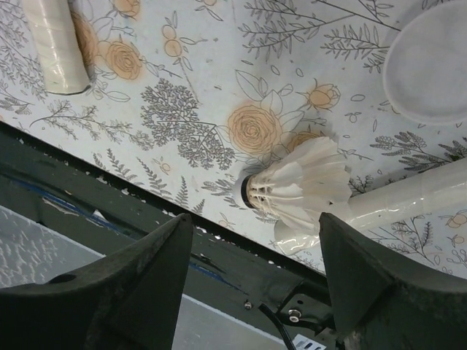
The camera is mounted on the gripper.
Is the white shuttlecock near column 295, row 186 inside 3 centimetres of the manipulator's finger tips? no
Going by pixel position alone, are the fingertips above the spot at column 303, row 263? yes
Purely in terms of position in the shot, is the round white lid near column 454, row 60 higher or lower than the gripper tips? higher
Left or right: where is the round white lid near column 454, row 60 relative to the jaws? right
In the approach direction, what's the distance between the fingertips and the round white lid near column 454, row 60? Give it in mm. 77
